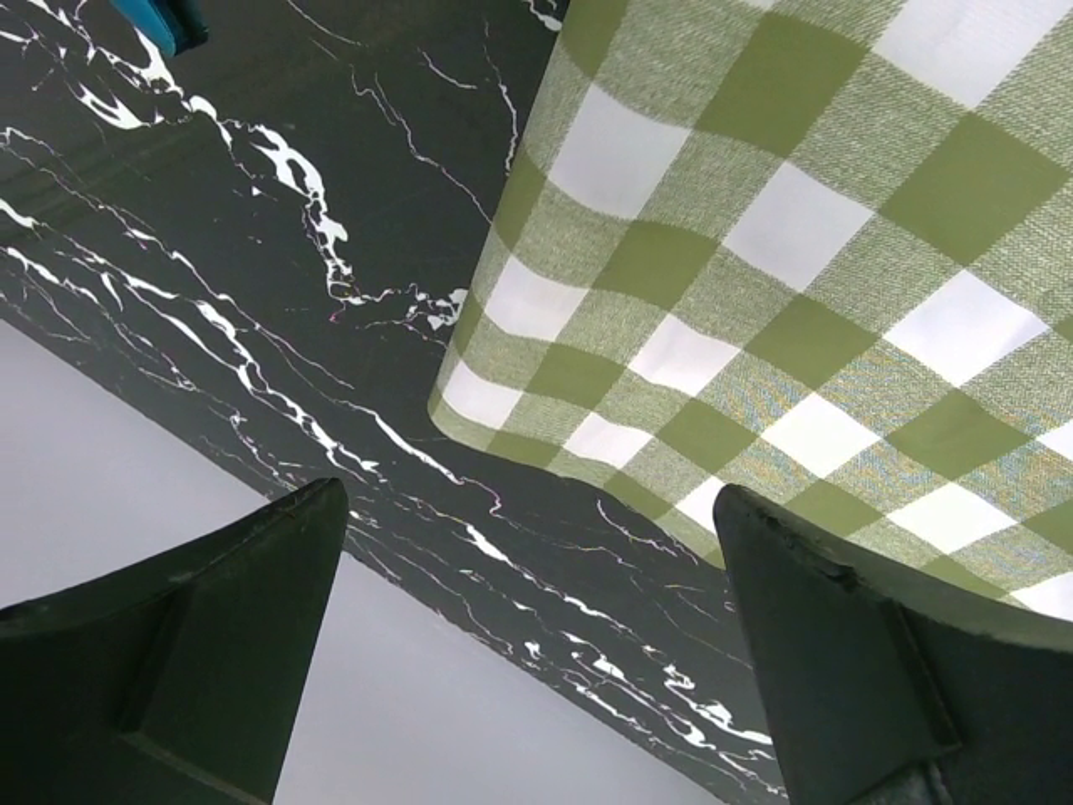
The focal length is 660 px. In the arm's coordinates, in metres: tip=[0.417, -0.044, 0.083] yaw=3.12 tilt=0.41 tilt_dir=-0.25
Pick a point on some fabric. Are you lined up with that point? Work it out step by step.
Fabric: at (777, 267)
Spot straight below the gripper: (616, 339)
Gap right in the image ≈ 0.037 m
Gap up in the image ≈ 0.031 m
Image right, in the arm's axes = (cos(yaw), sin(yaw)) = (cos(3.12), sin(3.12)) = (-1.000, 0.022)
Image up, in the arm's axes = (-sin(yaw), cos(yaw)) = (-0.022, -1.000)
Move = gap right × image right + gap up × image up = 0.037 × (-1.000, 0.022) + 0.031 × (-0.022, -1.000) = (-0.038, -0.030) m
Target = tip + move = (0.417, -0.044) + (-0.038, -0.030) = (0.379, -0.074) m
Length of the move = √((-0.038)² + (-0.030)²) = 0.048 m
Lined up (within 0.02 m)? 0.048 ≥ 0.02, so no
